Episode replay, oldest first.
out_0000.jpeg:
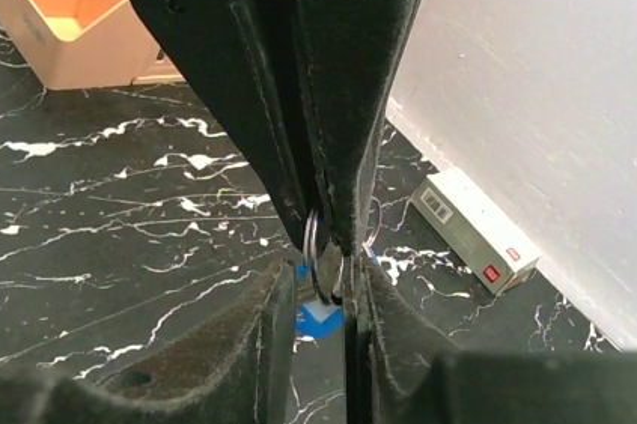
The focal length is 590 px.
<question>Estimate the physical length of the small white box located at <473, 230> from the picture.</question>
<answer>Approx. 4.7 inches.</answer>
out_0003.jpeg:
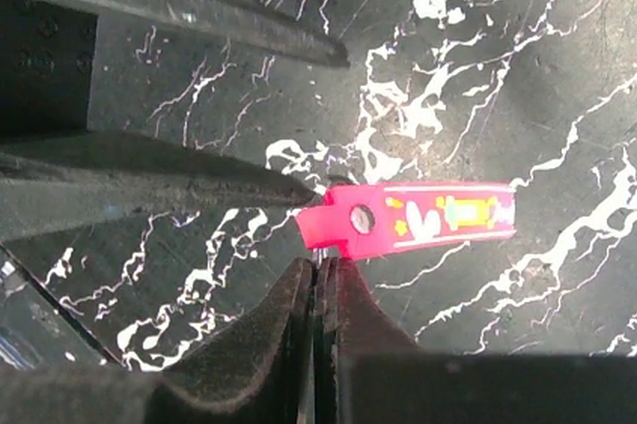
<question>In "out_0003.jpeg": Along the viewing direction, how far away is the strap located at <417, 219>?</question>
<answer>Approx. 6.4 inches.</answer>
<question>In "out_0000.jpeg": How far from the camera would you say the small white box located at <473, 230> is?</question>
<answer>Approx. 19.7 inches.</answer>
